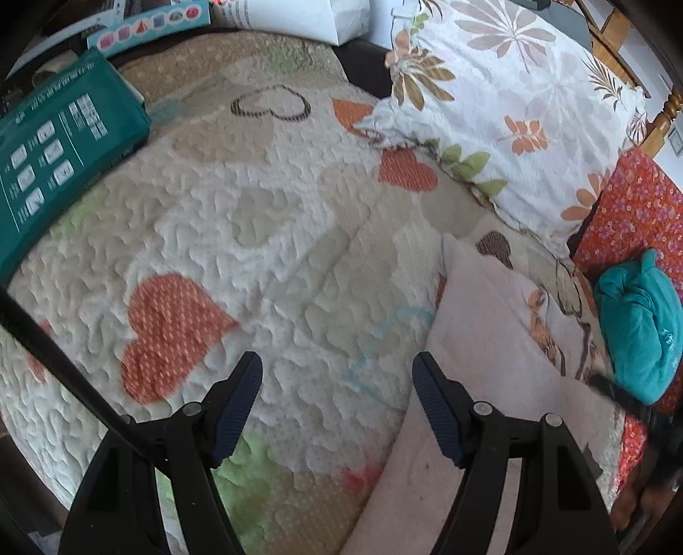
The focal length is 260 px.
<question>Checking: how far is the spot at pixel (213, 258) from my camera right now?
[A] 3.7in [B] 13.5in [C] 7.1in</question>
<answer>C</answer>
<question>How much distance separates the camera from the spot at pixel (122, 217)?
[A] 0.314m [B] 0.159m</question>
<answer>B</answer>
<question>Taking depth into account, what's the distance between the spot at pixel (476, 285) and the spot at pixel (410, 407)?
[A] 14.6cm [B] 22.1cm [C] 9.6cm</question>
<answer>A</answer>
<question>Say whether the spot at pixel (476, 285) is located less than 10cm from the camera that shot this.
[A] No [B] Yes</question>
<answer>A</answer>
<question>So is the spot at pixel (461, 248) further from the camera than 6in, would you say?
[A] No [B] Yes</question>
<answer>B</answer>
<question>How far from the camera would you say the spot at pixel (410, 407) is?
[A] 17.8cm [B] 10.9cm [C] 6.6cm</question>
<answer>A</answer>
